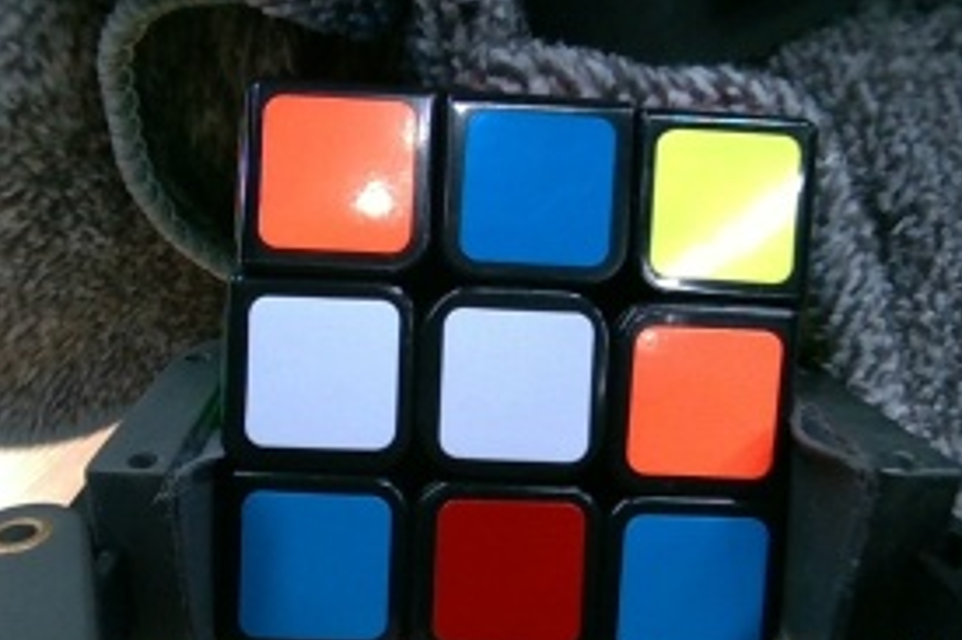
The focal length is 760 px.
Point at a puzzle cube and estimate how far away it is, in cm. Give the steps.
Position in the image: (519, 375)
Edges: (228, 364), (784, 398)
Span in the image = sqrt((784 - 228)**2 + (398 - 364)**2) = 557 px
Actual span ~ 6.0 cm
Distance from the camera = focal length * actual span / span in the image = 760 * 6.0 / 557 = 8.2 cm
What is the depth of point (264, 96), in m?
0.079
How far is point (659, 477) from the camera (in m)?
0.082
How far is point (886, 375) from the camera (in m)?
0.117
